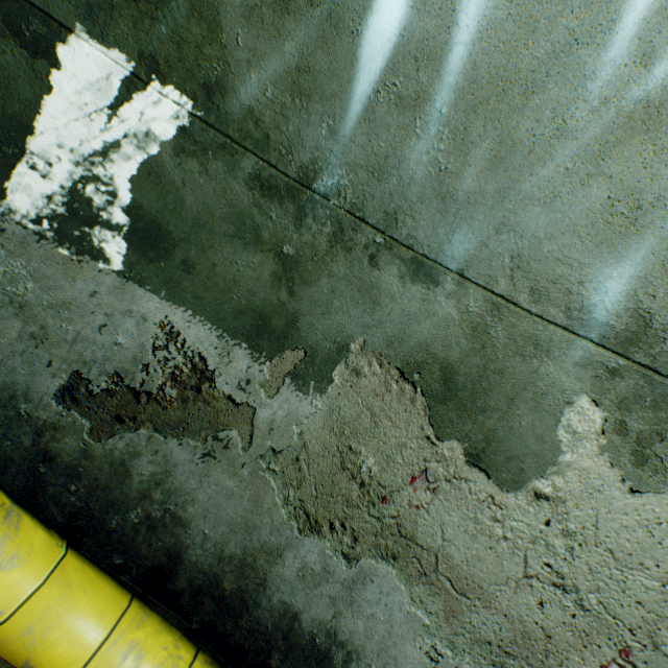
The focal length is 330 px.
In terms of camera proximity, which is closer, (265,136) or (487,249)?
(487,249)

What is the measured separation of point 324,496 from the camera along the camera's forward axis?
1834 mm

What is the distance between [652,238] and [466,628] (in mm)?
1842

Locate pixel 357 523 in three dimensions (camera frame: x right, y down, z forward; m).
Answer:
(0.13, 1.01, 1.78)

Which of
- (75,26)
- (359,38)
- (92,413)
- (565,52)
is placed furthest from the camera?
(92,413)

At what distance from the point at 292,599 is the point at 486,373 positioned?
163cm

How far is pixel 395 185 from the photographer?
1.61 meters

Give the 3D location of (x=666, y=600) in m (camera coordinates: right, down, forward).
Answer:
(1.24, 0.99, 1.24)

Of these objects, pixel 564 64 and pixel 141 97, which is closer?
pixel 564 64

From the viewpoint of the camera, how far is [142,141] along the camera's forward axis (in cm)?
168

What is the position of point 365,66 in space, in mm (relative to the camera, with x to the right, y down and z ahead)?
(138, -1160, 1447)

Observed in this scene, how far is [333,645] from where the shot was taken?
177cm

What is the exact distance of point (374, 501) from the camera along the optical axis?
176cm

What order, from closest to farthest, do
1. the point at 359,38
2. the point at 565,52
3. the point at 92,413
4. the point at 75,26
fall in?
the point at 565,52 → the point at 359,38 → the point at 75,26 → the point at 92,413

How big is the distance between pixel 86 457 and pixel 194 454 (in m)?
0.64

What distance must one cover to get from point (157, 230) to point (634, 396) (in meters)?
2.35

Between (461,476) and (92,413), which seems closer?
(461,476)

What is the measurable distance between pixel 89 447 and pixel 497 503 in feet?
7.33

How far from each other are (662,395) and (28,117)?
120 inches

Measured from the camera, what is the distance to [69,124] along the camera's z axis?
1.63 m

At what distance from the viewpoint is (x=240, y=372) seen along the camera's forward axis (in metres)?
1.89

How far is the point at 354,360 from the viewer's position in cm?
180

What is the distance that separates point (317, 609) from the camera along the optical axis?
182cm
